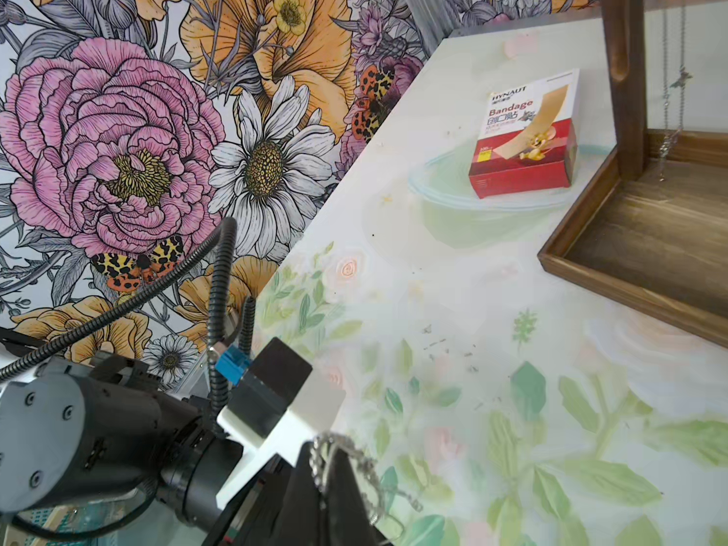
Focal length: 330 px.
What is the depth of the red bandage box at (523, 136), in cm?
41.8
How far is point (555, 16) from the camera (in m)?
0.501
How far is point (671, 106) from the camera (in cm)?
34.5
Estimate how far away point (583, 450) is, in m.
0.277
